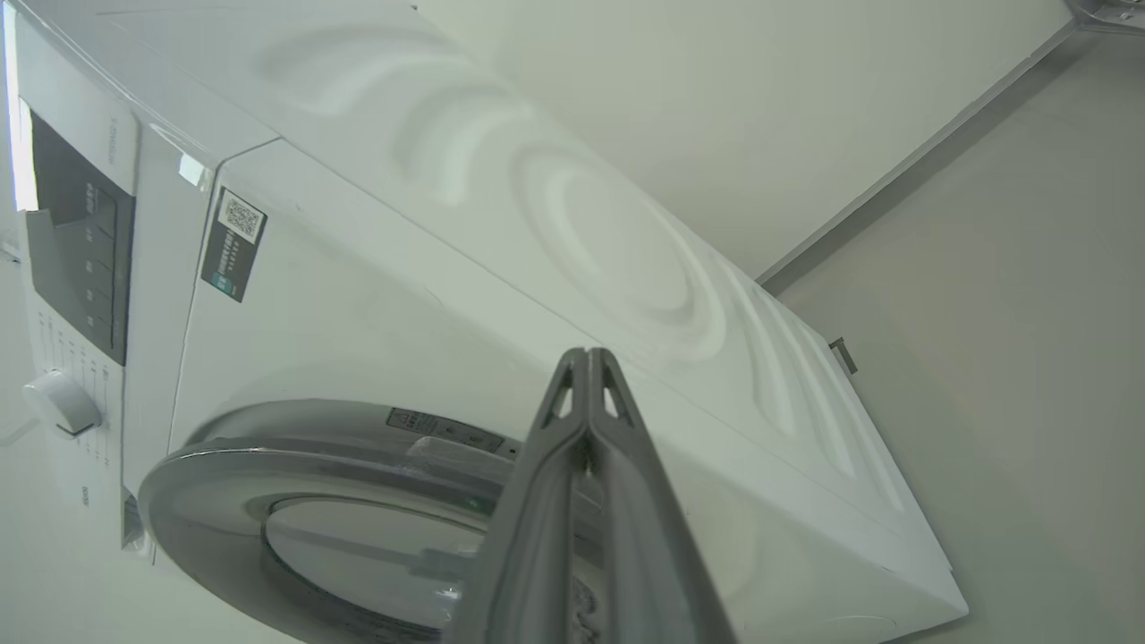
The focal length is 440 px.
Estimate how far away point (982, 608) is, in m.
0.39
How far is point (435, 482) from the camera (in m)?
0.24
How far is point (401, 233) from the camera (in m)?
0.23
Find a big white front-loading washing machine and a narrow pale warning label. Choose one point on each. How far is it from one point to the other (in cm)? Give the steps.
Big white front-loading washing machine: pixel (332, 240), depth ~ 20.6 cm
Narrow pale warning label: pixel (240, 220), depth ~ 20.2 cm
Offset across the image ~ 4.2 cm
Depth offset = 20.6 - 20.2 = 0.4 cm
Straight-line distance = sqrt(offset across the image**2 + depth offset**2) = sqrt(4.2**2 + 0.4**2) = 4.2 cm
